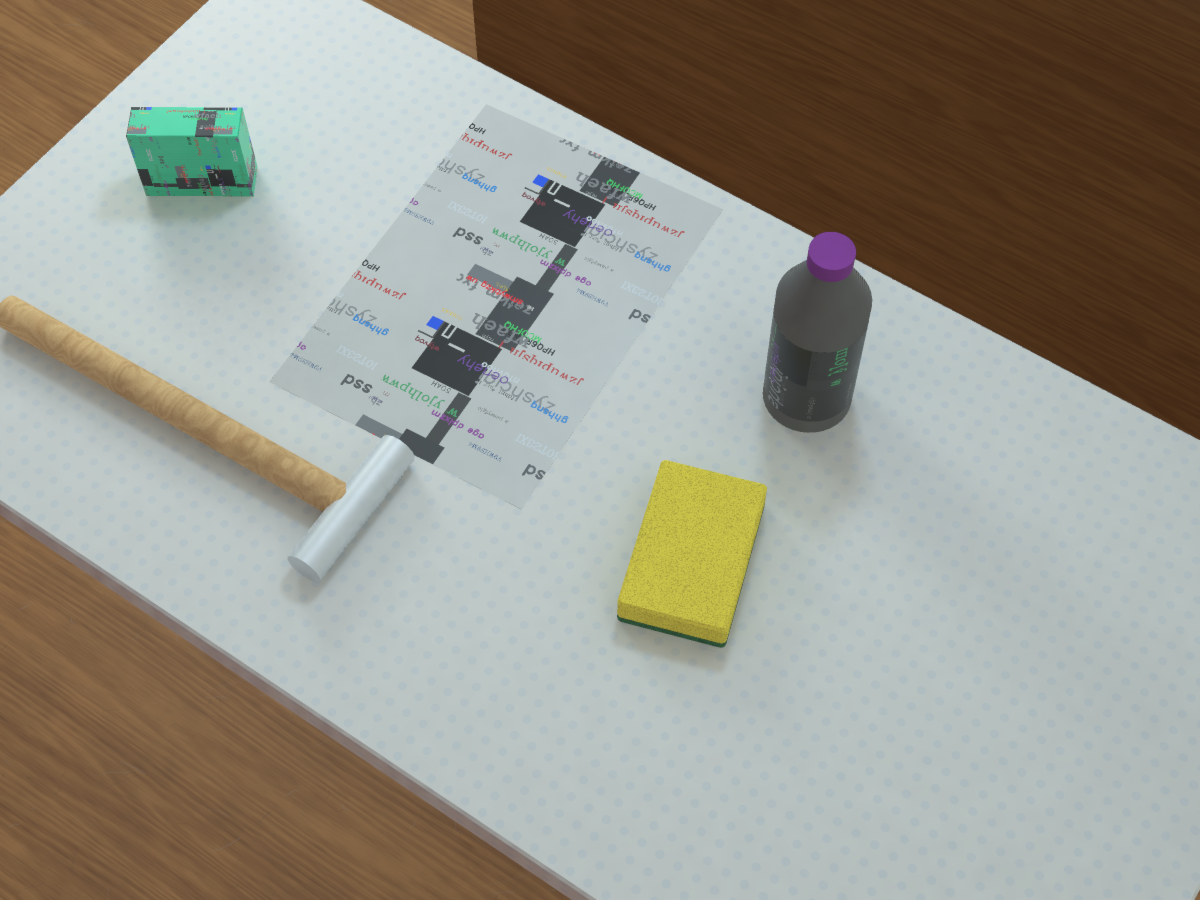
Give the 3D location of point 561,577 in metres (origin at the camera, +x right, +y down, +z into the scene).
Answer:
(-0.026, 0.086, 1.252)

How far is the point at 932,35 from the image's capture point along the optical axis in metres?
1.571

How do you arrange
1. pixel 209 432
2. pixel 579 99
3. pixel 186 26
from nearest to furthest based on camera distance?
pixel 209 432 → pixel 186 26 → pixel 579 99

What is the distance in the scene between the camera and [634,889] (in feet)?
3.752

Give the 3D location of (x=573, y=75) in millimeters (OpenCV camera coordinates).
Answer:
(-27, -386, 1923)

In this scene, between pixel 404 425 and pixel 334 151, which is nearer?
pixel 404 425

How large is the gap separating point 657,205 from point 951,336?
243mm

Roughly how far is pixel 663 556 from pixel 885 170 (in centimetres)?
64.9

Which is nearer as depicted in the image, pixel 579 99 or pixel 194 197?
pixel 194 197

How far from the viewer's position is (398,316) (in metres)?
1.360

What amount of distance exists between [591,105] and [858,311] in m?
0.805

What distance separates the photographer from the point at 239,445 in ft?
4.190

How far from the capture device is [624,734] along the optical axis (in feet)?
3.920

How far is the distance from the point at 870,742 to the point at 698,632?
13.0 cm

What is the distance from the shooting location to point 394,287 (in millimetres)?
1373

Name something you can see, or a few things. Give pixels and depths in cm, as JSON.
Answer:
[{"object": "bottle", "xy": [817, 337], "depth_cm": 120.7}, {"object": "hammer", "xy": [228, 437], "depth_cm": 128.0}]

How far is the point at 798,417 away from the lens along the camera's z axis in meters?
1.294

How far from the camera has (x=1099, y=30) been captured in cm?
145.8
